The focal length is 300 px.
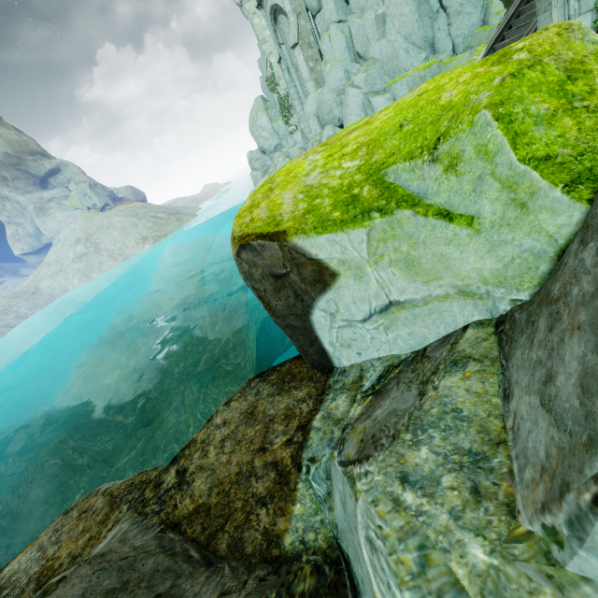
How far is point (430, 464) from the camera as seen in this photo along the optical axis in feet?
3.86

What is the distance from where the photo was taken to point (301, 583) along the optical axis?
1.39 meters

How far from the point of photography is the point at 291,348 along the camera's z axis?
8.16 metres

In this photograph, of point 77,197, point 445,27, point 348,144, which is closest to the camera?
point 348,144

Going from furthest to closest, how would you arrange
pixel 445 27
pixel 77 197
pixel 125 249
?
pixel 77 197 > pixel 125 249 > pixel 445 27

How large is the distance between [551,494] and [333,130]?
995 inches

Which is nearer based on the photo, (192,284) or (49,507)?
(49,507)

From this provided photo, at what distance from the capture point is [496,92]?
1666 mm

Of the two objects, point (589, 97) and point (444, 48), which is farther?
point (444, 48)

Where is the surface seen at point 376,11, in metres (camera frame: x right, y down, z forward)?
(5.30, -19.76, 20.56)

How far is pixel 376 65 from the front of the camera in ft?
59.6

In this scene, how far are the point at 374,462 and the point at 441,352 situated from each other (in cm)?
79

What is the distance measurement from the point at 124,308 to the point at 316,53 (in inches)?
1125

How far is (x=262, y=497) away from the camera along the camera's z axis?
1.93 meters

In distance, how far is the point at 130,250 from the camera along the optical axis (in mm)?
36562

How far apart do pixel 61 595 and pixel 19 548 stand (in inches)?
839

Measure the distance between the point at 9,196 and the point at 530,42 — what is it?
59.8 metres

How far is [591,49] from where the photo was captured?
1.73 meters

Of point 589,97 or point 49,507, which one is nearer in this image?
point 589,97

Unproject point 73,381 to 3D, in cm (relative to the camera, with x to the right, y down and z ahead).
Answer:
(-1699, 623, 2252)

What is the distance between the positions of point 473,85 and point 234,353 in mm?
15495

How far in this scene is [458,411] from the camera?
1.31 metres

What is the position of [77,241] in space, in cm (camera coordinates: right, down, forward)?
(-2783, -721, 3750)
